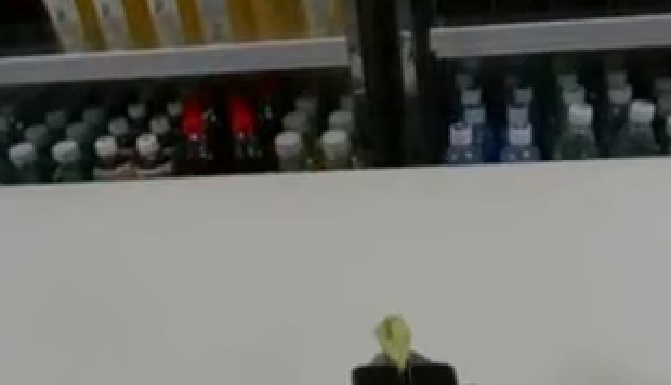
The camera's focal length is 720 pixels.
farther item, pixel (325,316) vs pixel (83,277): Pixel (83,277).
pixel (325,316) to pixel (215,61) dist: 27.4 inches.
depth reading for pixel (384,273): 15.2 inches.
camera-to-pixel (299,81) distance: 47.3 inches.
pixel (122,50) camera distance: 40.6 inches.
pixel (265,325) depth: 14.4 inches.
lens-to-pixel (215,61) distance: 39.3 inches.
